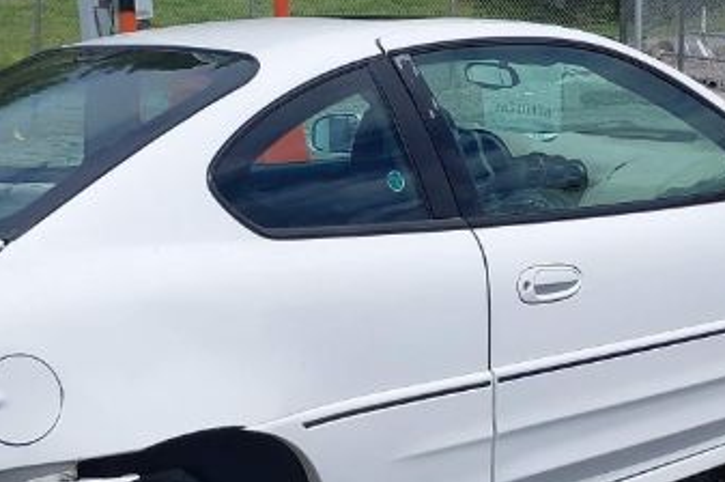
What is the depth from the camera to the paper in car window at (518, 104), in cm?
423.8
